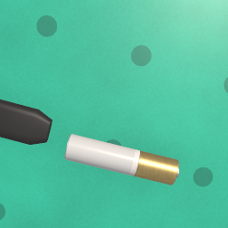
Operator: Distance of the battery at pixel (122, 159) from the lens (centimetres)?
Robot: about 13cm
Operator: Compute the depth of the spot at pixel (208, 114) in camera coordinates. Give it in centimetres.
Robot: about 14cm
Operator: In this picture, how far from the camera is the spot at pixel (59, 126) (centimetres)?
Robot: about 14cm
Operator: Measure the straight-line distance from the battery at pixel (122, 159) to the spot at pixel (147, 8). Give it in centimetres.
Robot: about 6cm
Operator: I'd like the distance from the camera to the spot at pixel (108, 189). Give it in centimetres.
Robot: about 14cm
Operator: Tell me how far into the scene the spot at pixel (147, 8) sits, measured from the camera. Give it in centimetres.
Robot: about 14cm
Operator: What is the distance between the camera and the spot at pixel (224, 24) (centimetres)?
Robot: about 14cm
Operator: Find the distance between the spot at pixel (59, 126) and the spot at pixel (224, 24). Give it in centimetres.
Robot: about 8cm
